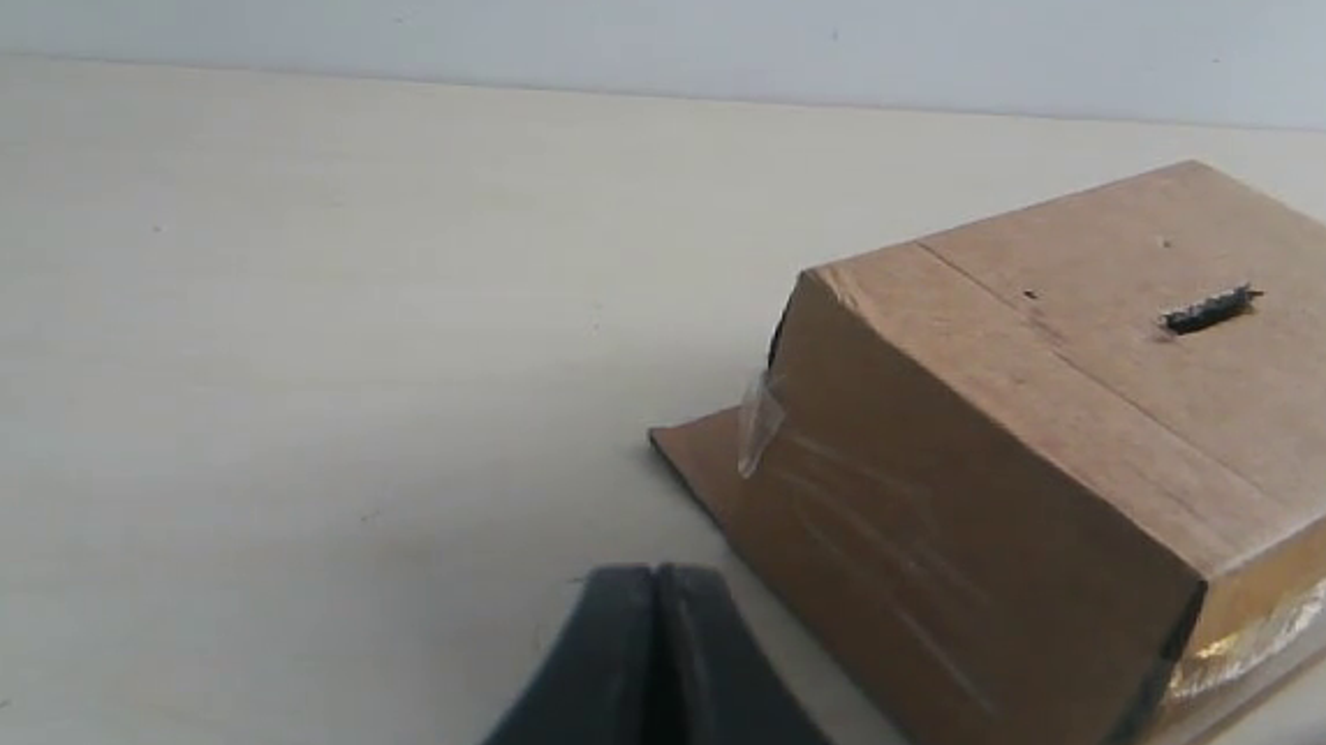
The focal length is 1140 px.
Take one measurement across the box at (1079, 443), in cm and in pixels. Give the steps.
Physical size ≈ 21.9 cm
Opposite edges: (839, 662), (1320, 225)
Size in the image = sqrt((1320 - 839)^2 + (662 - 225)^2) = 650 px
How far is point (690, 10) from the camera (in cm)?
65.6
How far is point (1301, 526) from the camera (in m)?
0.259
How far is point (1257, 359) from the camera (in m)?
0.314
